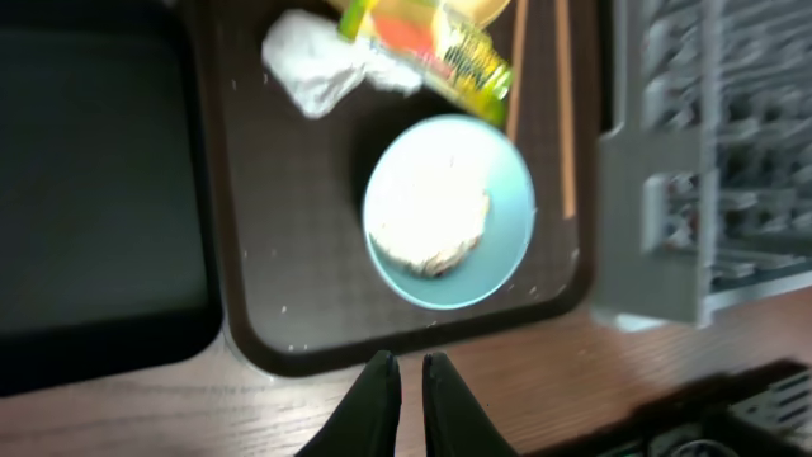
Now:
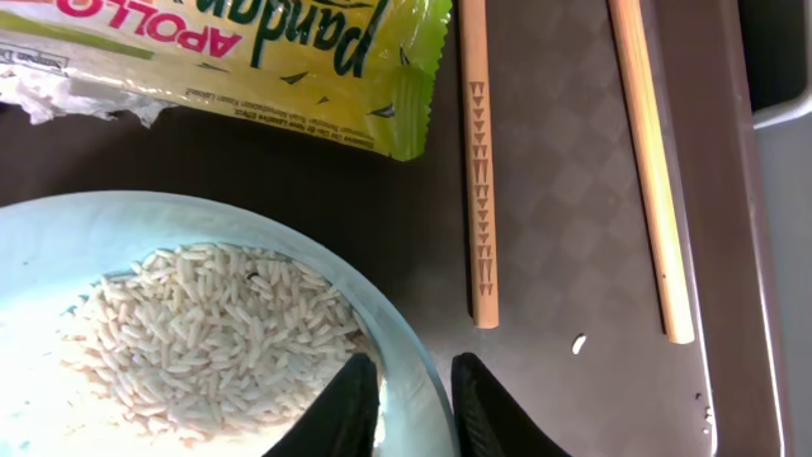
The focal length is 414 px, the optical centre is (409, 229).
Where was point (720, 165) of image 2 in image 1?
[587, 146]
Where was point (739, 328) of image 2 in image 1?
[588, 210]
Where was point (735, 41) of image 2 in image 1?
[594, 102]
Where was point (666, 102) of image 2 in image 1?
[571, 120]
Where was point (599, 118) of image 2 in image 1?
[548, 123]
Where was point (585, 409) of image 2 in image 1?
[533, 237]
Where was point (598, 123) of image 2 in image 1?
[547, 124]
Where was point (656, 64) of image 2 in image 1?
[569, 106]
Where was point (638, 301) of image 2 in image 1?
[555, 197]
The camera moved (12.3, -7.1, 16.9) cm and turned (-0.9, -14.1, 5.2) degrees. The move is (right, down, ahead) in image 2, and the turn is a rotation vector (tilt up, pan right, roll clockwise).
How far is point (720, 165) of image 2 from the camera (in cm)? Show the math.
In image 1: (587, 146)
Lens distortion: small
With the camera's turn undone = (587, 146) rotated by (0.9, 14.1, -5.2) degrees = (715, 102)
Parallax in y = 102 − 165 = -63 px
Pixels from centre = 102 − 229 = -127 px
Depth = (focal length × move down − pixels from centre × move ahead) ÷ parallax = (414 × (-7.1) − (-127) × 16.9) ÷ (-63) = (-2939.4 − (-2146.3)) ÷ (-63) = -793.1 ÷ (-63) = 12.6 cm
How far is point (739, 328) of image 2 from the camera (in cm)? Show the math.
In image 1: (588, 210)
Lens distortion: small
With the camera's turn undone = (588, 210) rotated by (0.9, 14.1, -5.2) degrees = (723, 176)
Parallax in y = 176 − 328 = -152 px
Pixels from centre = 176 − 229 = -53 px
Depth = (focal length × move down − pixels from centre × move ahead) ÷ parallax = (414 × (-7.1) − (-53) × 16.9) ÷ (-152) = (-2939.4 − (-895.7)) ÷ (-152) = -2043.7 ÷ (-152) = 13.4 cm
